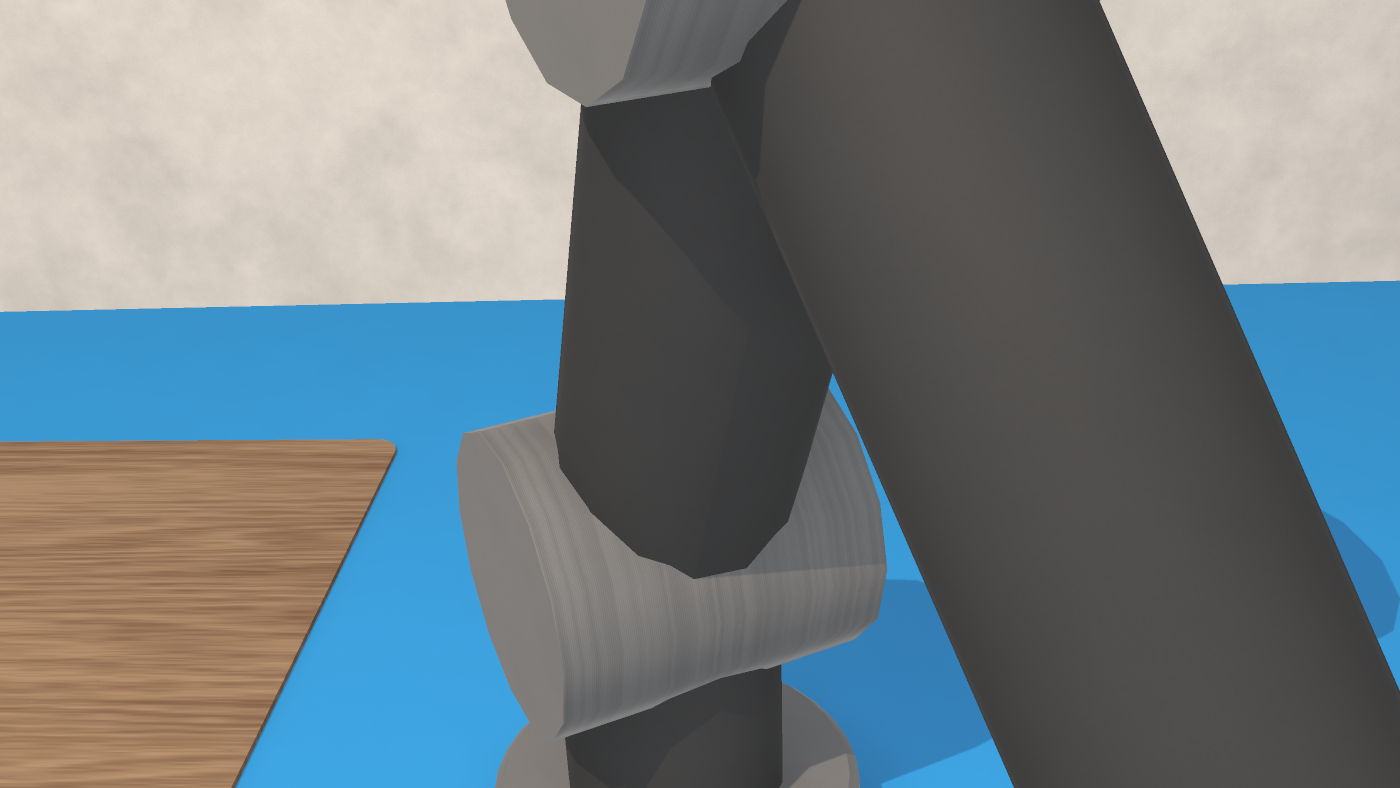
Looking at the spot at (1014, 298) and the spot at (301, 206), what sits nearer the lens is the spot at (1014, 298).
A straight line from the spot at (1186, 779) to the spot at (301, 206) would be 987 mm long.
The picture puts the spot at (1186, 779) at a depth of 270 mm.
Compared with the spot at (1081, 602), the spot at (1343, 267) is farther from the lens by 868 mm.
